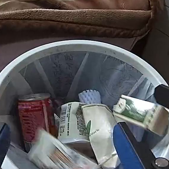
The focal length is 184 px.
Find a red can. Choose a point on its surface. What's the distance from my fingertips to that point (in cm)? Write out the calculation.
Where the fingertips would meet: pixel (60, 125), depth ≈ 13.1 cm
Red can: pixel (35, 115), depth ≈ 24.2 cm
Ahead = object depth - fingertip depth = 24.2 - 13.1 = 11.1 cm
Right of the fingertips ≈ -3.4 cm
Down from the fingertips ≈ 1.6 cm
Straight-line distance = √(ahead² + right² + down²) = √(11.1² + (-3.4)² + 1.6²) = 11.7 cm
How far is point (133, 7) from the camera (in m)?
0.633
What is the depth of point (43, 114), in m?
0.245
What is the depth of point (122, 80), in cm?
29.3
